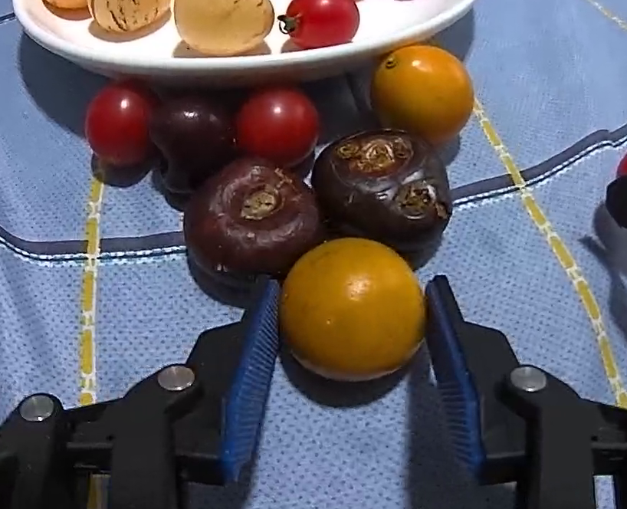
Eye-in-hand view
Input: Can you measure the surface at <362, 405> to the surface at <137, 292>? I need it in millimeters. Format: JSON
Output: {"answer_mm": 75}
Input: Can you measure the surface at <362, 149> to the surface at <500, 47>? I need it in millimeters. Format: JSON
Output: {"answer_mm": 121}
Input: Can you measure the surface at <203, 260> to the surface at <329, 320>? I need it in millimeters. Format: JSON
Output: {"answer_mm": 45}
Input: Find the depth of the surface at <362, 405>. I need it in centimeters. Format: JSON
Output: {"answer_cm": 13}
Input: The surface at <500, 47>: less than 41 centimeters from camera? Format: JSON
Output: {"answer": true}
